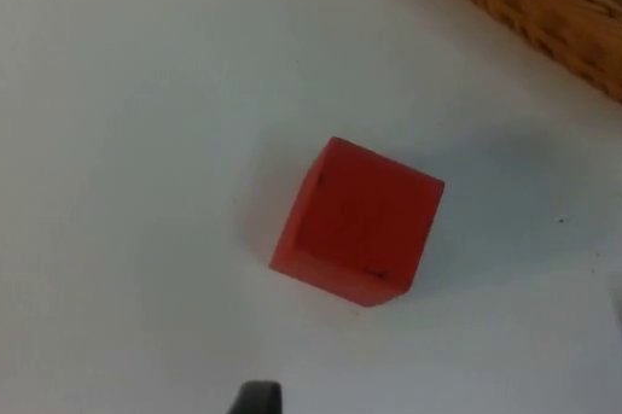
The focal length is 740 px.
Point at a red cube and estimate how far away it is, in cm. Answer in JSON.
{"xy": [359, 221], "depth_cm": 28.1}
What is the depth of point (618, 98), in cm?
37.2
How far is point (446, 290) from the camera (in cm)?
33.4
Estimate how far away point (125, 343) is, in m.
0.299
